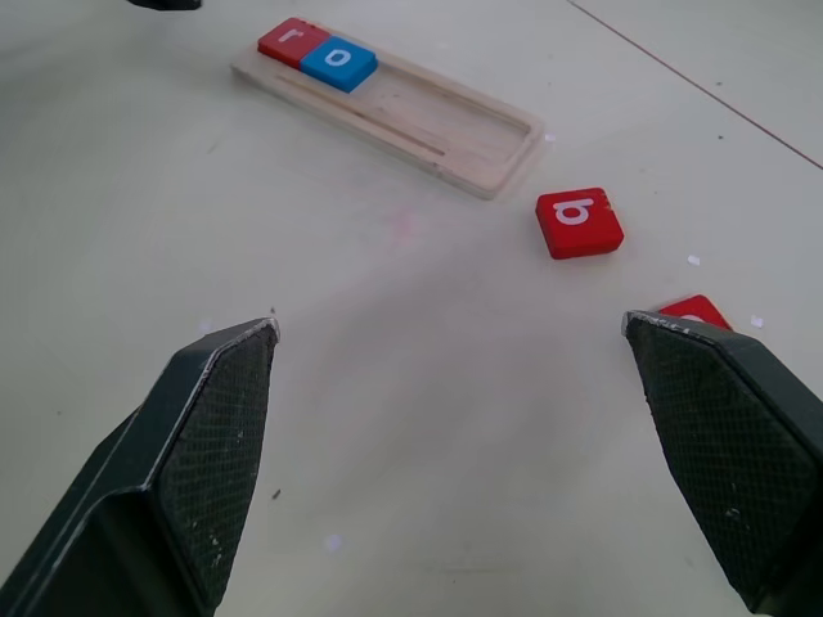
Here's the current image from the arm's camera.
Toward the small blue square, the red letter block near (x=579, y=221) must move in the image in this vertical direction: up.
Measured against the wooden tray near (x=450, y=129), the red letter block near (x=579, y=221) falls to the right in the image.
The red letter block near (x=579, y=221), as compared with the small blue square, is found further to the right in the image.
